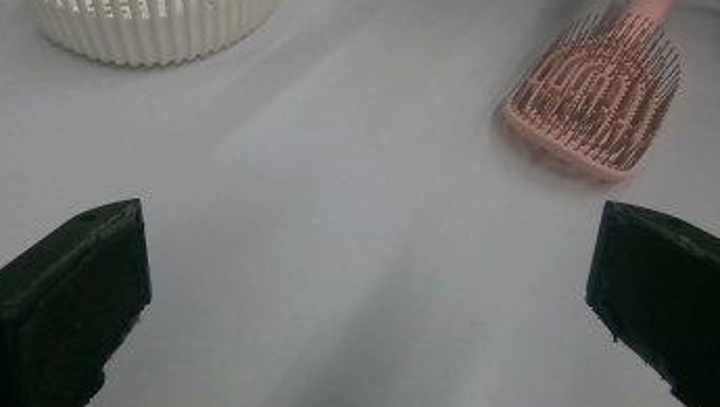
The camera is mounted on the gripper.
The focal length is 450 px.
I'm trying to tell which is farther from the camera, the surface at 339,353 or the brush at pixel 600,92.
The brush at pixel 600,92
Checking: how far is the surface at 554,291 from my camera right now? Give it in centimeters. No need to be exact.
20 centimeters
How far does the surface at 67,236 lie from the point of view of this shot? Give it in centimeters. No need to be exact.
7 centimeters
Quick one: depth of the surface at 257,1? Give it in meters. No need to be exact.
0.25 meters
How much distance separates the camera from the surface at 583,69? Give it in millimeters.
270 millimeters
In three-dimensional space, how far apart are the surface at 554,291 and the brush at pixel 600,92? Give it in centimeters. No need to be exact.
13 centimeters
